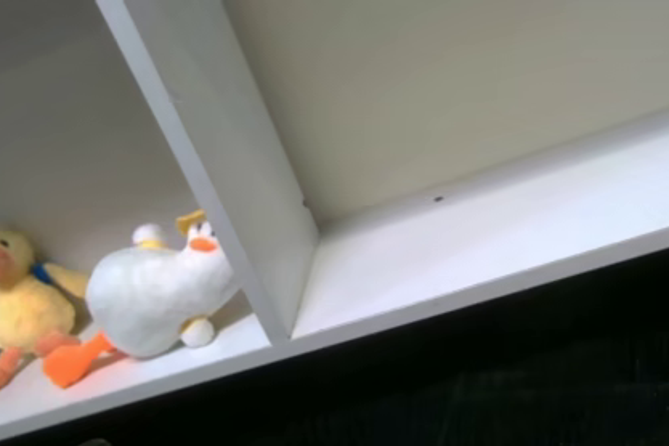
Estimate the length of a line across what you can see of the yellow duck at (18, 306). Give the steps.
Real span ≈ 11.7 cm
Edges: (10, 379), (27, 239)
Span in pixels = sqrt((27 - 10)^2 + (379 - 239)^2) = 141 px
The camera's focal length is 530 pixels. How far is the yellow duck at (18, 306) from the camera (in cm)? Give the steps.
Depth = focal length * real span / span in pixels = 530 * 11.7 / 141 = 44.0 cm
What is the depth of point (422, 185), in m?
0.480
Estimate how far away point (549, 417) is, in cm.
31.4
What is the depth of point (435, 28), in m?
0.416
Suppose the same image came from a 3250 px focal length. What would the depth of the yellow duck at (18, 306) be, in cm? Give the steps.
Depth = focal length * real span / span in pixels = 3250 * 11.7 / 141 = 269.7 cm
